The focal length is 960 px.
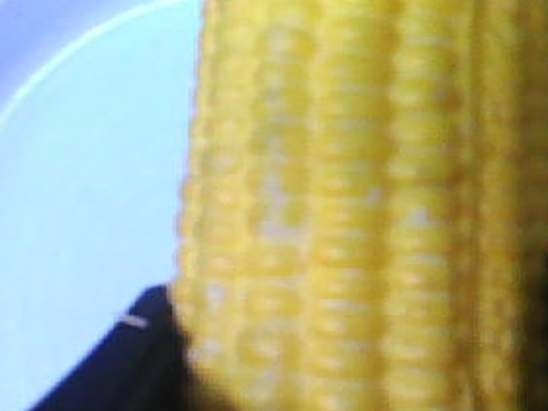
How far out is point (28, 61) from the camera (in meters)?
0.268

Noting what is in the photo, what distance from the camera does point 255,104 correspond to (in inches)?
3.94

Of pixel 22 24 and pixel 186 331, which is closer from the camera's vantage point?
pixel 186 331

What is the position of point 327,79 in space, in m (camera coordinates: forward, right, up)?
(0.097, 0.005, 0.013)

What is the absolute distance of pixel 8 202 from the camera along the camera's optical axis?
0.881ft

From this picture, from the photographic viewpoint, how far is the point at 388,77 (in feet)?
0.316

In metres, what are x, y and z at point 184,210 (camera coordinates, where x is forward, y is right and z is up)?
(0.108, -0.010, 0.000)

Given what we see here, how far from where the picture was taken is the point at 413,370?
9.4 cm

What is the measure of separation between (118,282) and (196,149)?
15.1cm

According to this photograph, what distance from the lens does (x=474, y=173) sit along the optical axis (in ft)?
0.323

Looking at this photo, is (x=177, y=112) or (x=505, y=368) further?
(x=177, y=112)

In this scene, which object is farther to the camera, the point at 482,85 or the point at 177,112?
the point at 177,112

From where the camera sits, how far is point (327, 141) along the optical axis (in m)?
0.096

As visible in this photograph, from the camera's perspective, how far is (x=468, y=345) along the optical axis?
9.7 cm

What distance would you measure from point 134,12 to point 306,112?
17.6cm

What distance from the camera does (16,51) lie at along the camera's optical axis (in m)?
0.267

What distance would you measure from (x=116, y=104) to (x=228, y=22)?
16.1 centimetres

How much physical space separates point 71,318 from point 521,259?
0.173 meters

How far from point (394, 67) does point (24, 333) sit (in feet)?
0.609

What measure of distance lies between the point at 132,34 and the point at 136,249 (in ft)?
0.192

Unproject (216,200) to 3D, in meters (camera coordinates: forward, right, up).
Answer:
(0.102, -0.006, 0.001)
